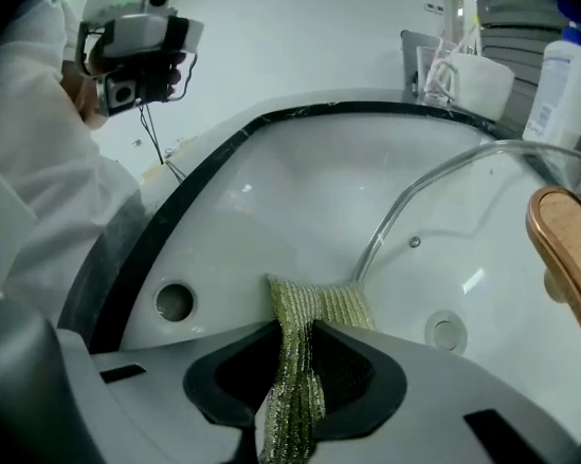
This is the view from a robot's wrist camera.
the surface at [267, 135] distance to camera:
191 millimeters
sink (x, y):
[285, 193]
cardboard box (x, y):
cardboard box not visible
